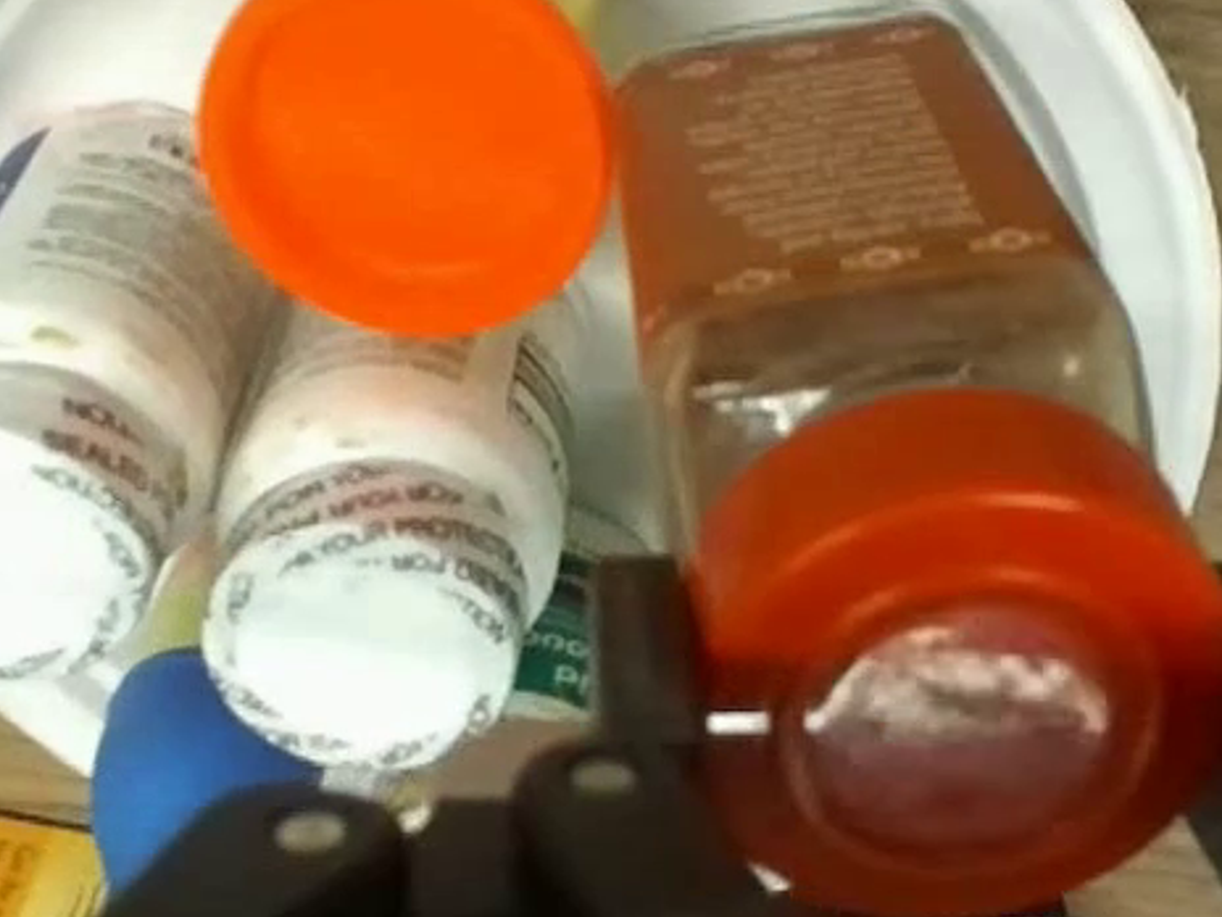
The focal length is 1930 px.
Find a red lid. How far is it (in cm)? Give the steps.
Pixel: (959, 594)
Opposite edges: (948, 388), (983, 914)
Size in the image = √((983 − 948)² + (914 − 388)²) = 527 px
True size ≈ 4.2 cm
Depth = focal length × true size ÷ size in the image = 1930 × 4.2 ÷ 527 = 15.4 cm
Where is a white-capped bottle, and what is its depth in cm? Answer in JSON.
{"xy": [22, 488], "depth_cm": 22.5}
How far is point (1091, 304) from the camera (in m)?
0.164
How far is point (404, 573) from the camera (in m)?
0.232
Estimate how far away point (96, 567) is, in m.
0.232
